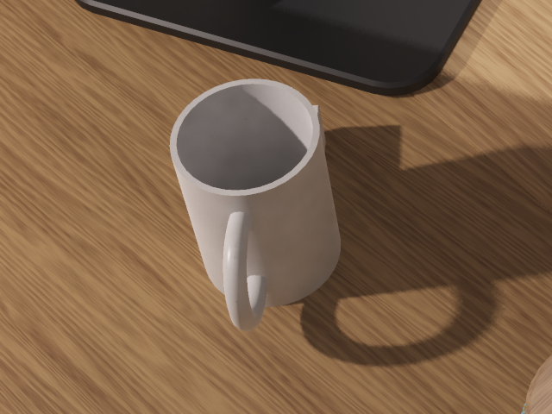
<question>From where the camera stands, is the mug @ column 265, row 218 or the spot at column 260, row 57 closer?</question>
<answer>the mug @ column 265, row 218</answer>
<question>From where the camera stands, is the spot at column 229, row 287 or the spot at column 8, row 98 closer?</question>
<answer>the spot at column 229, row 287</answer>
<question>From where the camera stands, is the spot at column 294, row 271 or the spot at column 185, row 62 closer?</question>
<answer>the spot at column 294, row 271</answer>
<question>How far does the camera sit from the spot at column 534, row 327?</question>
<answer>70.4 cm</answer>
<question>How much distance separates the camera from the spot at column 410, row 72?</question>
<answer>79.1 cm</answer>
<question>How far off is the spot at column 185, row 62 from the mug @ column 265, row 218?</question>
<answer>17.9 cm</answer>
<question>From the spot at column 229, row 287, how far is the spot at column 8, row 98?</question>
<answer>22.9 cm</answer>
